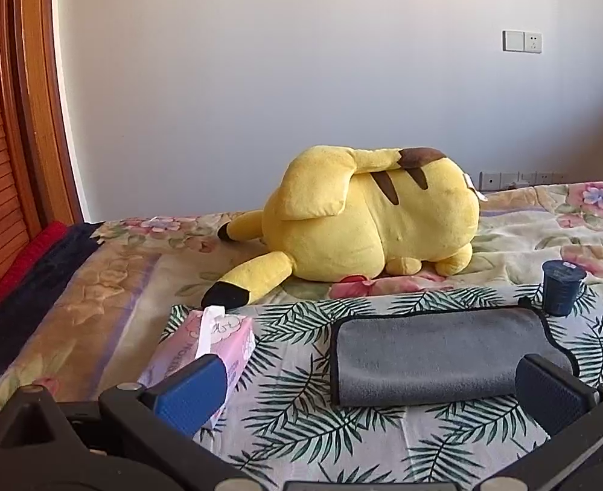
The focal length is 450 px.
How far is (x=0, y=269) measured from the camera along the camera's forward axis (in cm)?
71.1

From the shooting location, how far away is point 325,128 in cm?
167.0

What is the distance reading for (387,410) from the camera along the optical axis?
451 millimetres

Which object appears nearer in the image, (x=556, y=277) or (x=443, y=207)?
(x=556, y=277)

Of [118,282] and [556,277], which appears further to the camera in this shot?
[118,282]

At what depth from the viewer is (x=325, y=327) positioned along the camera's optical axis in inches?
24.02

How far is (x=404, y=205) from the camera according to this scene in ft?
2.40

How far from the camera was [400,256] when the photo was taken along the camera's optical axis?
0.75 metres

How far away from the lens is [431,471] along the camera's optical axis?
366mm

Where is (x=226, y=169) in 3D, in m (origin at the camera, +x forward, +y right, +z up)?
(1.760, -0.302, 0.301)

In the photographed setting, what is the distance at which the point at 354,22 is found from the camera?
58.98 inches

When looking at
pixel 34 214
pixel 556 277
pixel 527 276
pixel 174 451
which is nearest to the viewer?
pixel 174 451

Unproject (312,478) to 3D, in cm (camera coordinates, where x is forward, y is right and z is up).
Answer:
(38.0, 0.4, -21.5)

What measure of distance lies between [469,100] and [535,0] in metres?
0.50

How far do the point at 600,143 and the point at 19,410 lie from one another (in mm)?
2055

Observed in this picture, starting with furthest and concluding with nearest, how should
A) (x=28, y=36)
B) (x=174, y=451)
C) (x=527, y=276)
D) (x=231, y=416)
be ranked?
(x=28, y=36) → (x=527, y=276) → (x=231, y=416) → (x=174, y=451)

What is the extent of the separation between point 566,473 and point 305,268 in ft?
2.21

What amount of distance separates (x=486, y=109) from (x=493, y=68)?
0.552 feet

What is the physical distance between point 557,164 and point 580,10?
67.7 cm

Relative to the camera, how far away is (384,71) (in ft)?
5.12

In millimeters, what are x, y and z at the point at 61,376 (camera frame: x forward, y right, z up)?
(538, -336, -173)

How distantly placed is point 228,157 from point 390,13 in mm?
828
